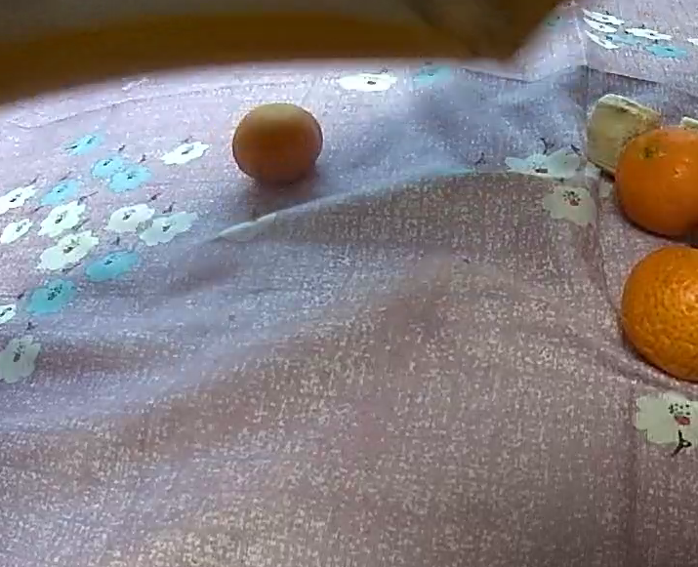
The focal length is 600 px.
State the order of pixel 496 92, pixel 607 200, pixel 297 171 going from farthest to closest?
pixel 496 92 > pixel 297 171 > pixel 607 200

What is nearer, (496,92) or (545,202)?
(545,202)

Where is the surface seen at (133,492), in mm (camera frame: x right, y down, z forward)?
(-54, 47, 133)

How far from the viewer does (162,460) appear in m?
0.138

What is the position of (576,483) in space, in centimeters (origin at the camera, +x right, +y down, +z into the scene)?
(4.8, 4.2, 11.5)

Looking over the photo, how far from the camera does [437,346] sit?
0.149 metres

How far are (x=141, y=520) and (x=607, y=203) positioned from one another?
16.5 centimetres

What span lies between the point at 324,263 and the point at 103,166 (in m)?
0.144

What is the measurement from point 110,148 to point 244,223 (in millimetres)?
119

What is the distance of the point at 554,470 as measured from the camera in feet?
0.390

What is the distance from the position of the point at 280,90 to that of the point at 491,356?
0.198 m

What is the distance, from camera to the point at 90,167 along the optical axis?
0.262 m

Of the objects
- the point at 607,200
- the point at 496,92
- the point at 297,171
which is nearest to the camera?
the point at 607,200

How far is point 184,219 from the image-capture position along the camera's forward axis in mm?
214

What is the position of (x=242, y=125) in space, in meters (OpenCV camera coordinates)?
(-0.041, -0.060, 0.217)

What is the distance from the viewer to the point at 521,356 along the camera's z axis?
5.62 inches

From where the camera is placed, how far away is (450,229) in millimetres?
182

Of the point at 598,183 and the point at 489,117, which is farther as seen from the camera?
the point at 489,117

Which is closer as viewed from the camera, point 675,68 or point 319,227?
point 319,227

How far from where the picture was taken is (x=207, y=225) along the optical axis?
8.22 inches

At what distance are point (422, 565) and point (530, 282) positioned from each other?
8.5 cm

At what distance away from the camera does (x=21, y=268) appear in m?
0.212

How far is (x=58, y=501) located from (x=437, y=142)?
0.572ft
